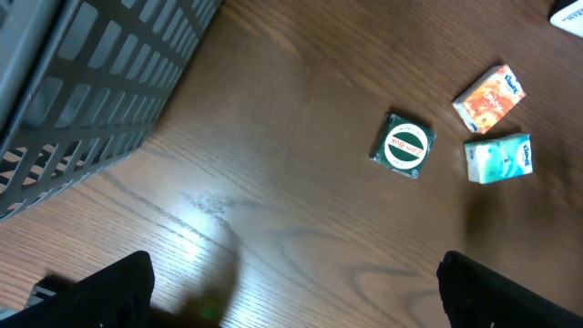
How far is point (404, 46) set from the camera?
0.37 m

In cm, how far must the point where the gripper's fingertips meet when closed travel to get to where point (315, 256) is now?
31.7

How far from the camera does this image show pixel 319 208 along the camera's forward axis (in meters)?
0.39

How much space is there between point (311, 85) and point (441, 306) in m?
0.36

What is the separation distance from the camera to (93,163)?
0.23m

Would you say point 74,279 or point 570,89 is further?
point 570,89

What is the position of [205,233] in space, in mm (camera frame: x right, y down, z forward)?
(-114, 89, 381)

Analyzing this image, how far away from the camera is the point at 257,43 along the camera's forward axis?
358 mm

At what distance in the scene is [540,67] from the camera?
392 millimetres

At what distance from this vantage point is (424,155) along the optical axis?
1.203 feet

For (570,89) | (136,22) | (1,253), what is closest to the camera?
(136,22)

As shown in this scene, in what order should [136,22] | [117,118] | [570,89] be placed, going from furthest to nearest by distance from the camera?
1. [570,89]
2. [117,118]
3. [136,22]

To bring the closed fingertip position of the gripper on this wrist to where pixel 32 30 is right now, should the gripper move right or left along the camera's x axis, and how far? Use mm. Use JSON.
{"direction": "left", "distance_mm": 93}

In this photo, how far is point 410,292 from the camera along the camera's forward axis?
1.368ft

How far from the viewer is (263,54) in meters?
0.36

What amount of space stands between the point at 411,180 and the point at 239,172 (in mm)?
228

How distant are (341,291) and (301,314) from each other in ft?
0.21

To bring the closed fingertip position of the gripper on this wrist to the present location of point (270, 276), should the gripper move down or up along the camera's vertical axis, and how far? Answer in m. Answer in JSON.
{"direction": "down", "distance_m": 0.116}

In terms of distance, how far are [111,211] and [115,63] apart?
0.833ft

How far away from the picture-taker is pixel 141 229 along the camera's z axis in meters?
0.37

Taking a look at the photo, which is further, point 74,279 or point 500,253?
point 500,253

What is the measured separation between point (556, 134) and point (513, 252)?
0.18 m

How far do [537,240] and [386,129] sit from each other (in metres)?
0.29

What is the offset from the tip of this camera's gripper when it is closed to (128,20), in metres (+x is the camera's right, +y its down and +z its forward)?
(-0.093, -0.116, 0.072)

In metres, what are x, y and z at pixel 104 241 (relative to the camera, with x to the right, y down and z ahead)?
(-0.241, 0.098, 0.372)

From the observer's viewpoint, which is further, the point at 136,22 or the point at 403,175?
the point at 403,175

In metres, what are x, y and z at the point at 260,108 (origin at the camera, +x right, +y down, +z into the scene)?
(-0.041, -0.070, 0.368)
